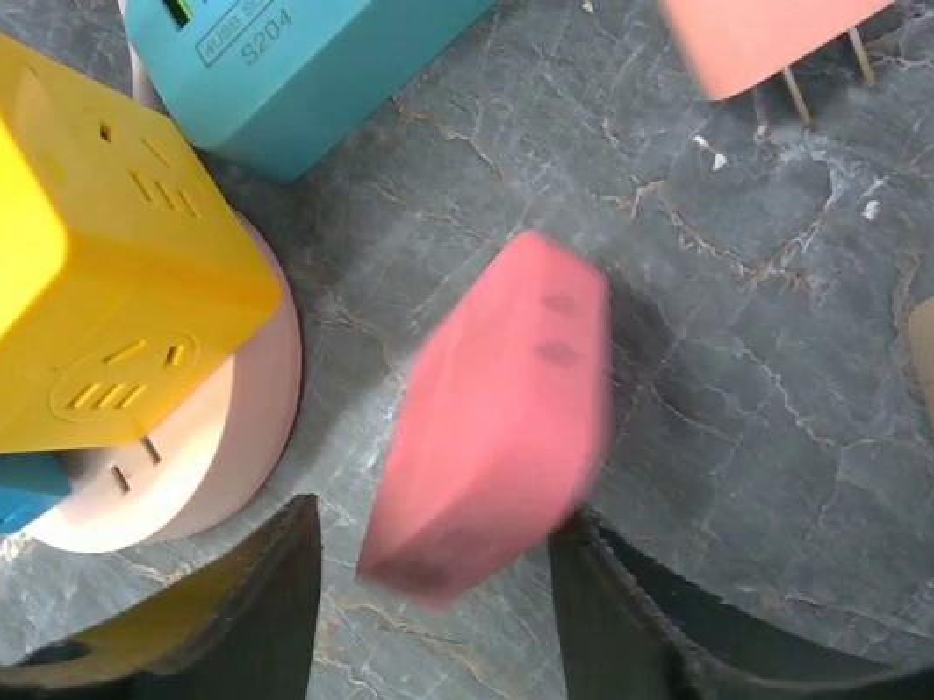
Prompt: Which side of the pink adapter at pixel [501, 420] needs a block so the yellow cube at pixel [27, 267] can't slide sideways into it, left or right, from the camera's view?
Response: left

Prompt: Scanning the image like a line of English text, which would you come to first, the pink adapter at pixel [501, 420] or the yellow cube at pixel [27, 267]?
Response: the yellow cube

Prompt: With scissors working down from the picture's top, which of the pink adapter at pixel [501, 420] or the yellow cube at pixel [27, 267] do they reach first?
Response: the yellow cube

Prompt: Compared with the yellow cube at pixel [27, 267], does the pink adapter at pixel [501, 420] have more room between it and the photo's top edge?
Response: yes

